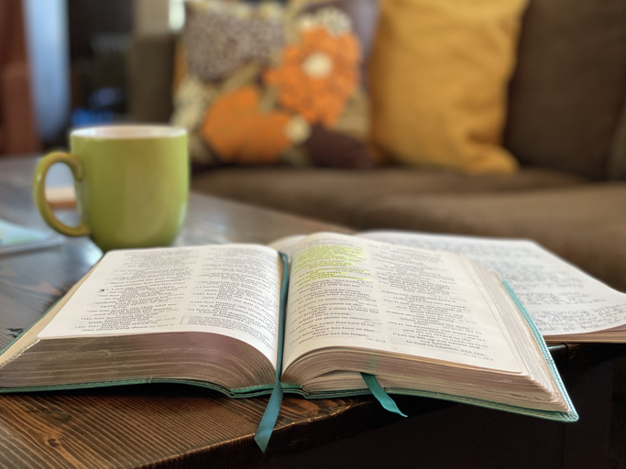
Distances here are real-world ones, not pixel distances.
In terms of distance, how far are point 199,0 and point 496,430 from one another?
162cm

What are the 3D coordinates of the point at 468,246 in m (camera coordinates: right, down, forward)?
(0.18, 0.01, 0.69)

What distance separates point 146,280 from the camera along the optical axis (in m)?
0.50

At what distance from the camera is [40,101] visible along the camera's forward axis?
287 centimetres

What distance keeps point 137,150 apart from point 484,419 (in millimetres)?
449

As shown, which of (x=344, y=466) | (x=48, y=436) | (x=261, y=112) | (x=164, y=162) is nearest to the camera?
(x=48, y=436)

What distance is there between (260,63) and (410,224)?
709 mm

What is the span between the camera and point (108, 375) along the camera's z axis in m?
0.41

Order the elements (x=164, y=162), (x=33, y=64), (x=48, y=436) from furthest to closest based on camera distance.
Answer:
1. (x=33, y=64)
2. (x=164, y=162)
3. (x=48, y=436)

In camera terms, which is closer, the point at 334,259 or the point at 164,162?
the point at 334,259

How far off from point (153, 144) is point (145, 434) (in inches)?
15.4

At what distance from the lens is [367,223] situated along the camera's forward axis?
125cm

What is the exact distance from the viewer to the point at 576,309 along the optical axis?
54cm

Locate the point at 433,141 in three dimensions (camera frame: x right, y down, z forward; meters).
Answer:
(0.32, -0.25, 1.64)

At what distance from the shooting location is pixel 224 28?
1.64 m

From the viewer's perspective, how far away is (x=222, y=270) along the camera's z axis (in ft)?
1.68

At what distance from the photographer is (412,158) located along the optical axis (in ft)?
5.57

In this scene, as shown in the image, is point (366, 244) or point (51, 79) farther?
point (51, 79)

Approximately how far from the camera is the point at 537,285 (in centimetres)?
59

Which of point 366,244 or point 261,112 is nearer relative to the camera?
point 366,244

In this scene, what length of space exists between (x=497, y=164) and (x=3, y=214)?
3.93 feet

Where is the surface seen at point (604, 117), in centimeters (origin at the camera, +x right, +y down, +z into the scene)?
(72, -29, 150)

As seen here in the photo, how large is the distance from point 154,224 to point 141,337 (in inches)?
12.1
